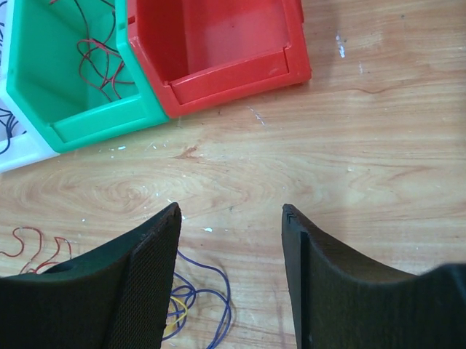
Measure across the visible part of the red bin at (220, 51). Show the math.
Real size ~ 12.4 cm
Opposite edges: (137, 58), (308, 58)
Size in the image = 308 - 137 = 171 px
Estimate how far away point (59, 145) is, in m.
0.28
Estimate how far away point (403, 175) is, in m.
0.22
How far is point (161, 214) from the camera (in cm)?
12.8
